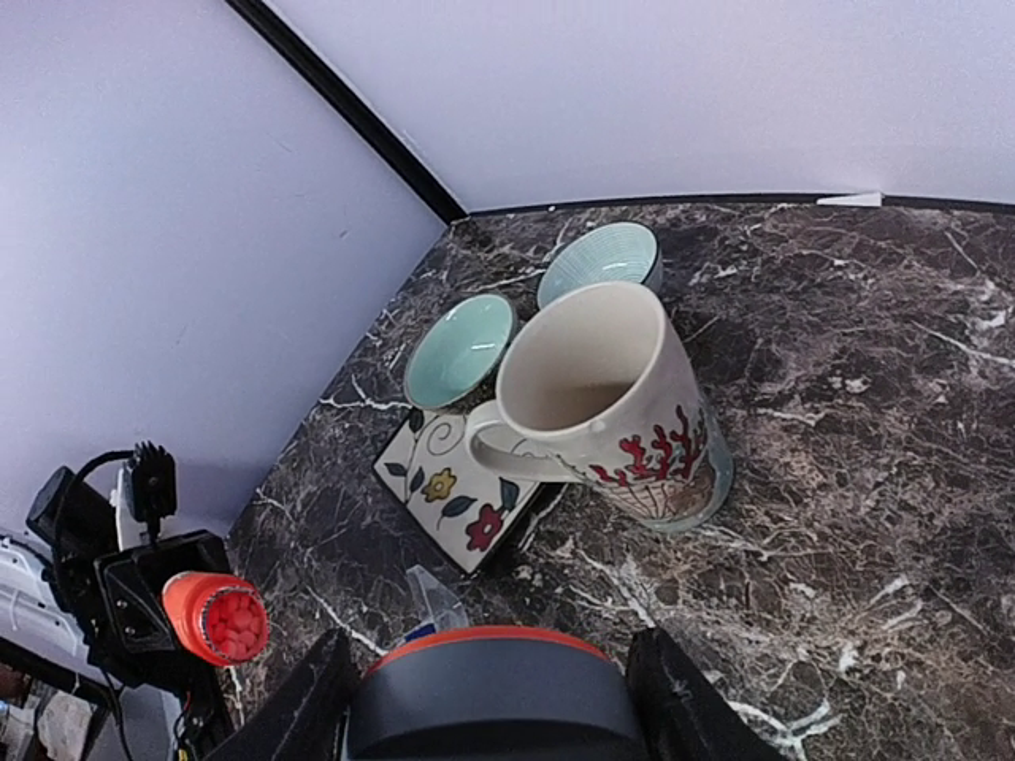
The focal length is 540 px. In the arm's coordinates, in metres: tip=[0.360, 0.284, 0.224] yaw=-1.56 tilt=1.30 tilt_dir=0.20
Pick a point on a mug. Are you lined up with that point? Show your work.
Mug: pixel (597, 384)
Spot straight below the gripper: (494, 657)
Offset right in the picture: about -0.020 m, after correcting for the viewing angle (in raw pixels, the point is right of the landing spot)
Offset up in the picture: about 0.192 m
Picture right, in the arm's axes = (cos(yaw), sin(yaw)) = (cos(-1.56), sin(-1.56)) = (0.011, -1.000)
Picture up, in the arm's axes = (-sin(yaw), cos(yaw)) = (1.000, 0.011)
Move = offset right * picture right + offset up * picture up = -0.020 * (0.011, -1.000) + 0.192 * (1.000, 0.011) = (0.192, 0.022) m
New position = tip + move = (0.360, 0.284) + (0.192, 0.022) = (0.552, 0.306) m
Length of the move = sqrt(0.192^2 + 0.022^2) = 0.193 m
Lined up (within 0.02 m)? 0.193 >= 0.02, so no
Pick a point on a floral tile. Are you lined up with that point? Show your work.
Floral tile: pixel (463, 506)
Spot straight below the gripper: (494, 657)
Offset right in the picture: about -0.179 m
Offset up in the picture: about 0.207 m
Picture right, in the arm's axes = (cos(yaw), sin(yaw)) = (cos(-1.56), sin(-1.56)) = (0.011, -1.000)
Picture up, in the arm's axes = (-sin(yaw), cos(yaw)) = (1.000, 0.011)
Move = offset right * picture right + offset up * picture up = -0.179 * (0.011, -1.000) + 0.207 * (1.000, 0.011) = (0.205, 0.181) m
New position = tip + move = (0.360, 0.284) + (0.205, 0.181) = (0.565, 0.465) m
Length of the move = sqrt(0.205^2 + 0.181^2) = 0.273 m
Lined up (within 0.02 m)? 0.273 >= 0.02, so no
